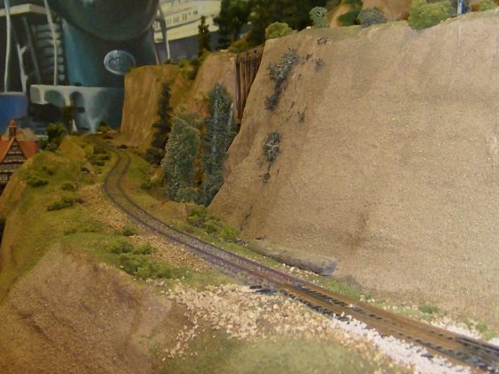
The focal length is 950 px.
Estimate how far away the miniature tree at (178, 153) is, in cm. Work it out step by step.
Opposite edges: (184, 115), (175, 200)
Actual span: about 7.3 cm
Span in pixels = sqrt((184 - 175)^2 + (200 - 115)^2) = 85 px
Depth = focal length * actual span / span in pixels = 950 * 7.3 / 85 = 81.6 cm
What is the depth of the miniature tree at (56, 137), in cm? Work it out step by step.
Opposite edges: (54, 123), (54, 151)
Actual span: about 4.4 cm
Span in pixels = 151 - 123 = 28 px
Depth = focal length * actual span / span in pixels = 950 * 4.4 / 28 = 149.3 cm
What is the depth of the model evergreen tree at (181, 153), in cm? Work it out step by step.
Opposite edges: (184, 116), (176, 200)
Actual span: about 7.3 cm
Span in pixels = sqrt((184 - 176)^2 + (200 - 116)^2) = 84 px
Depth = focal length * actual span / span in pixels = 950 * 7.3 / 84 = 82.6 cm
